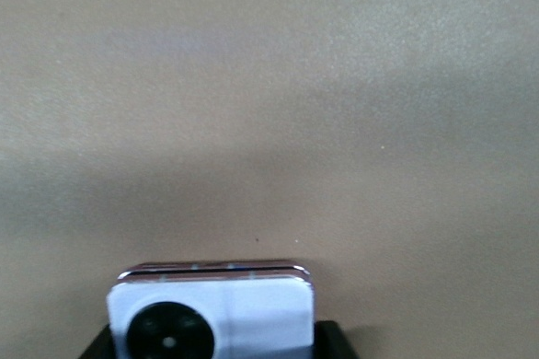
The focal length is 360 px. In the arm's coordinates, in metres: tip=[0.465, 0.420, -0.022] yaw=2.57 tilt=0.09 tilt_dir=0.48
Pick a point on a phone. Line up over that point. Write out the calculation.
Phone: pixel (213, 337)
Spot straight below the gripper: (223, 329)
Offset right in the picture ≈ 0.001 m
Offset up in the picture ≈ 0.019 m (measured parallel to the ground, though from here the point appears below the landing spot)
Picture right, in the arm's axes = (cos(yaw), sin(yaw)) = (cos(2.57), sin(2.57)) = (-0.841, 0.541)
Picture up, in the arm's axes = (-sin(yaw), cos(yaw)) = (-0.541, -0.841)
Move = offset right × picture right + offset up × picture up = 0.001 × (-0.841, 0.541) + 0.019 × (-0.541, -0.841) = (-0.011, -0.015) m
Target = tip + move = (0.465, 0.420) + (-0.011, -0.015) = (0.454, 0.405) m
Length of the move = √((-0.011)² + (-0.015)²) = 0.019 m
Lined up already (within 0.02 m)? 0.019 < 0.02, so yes
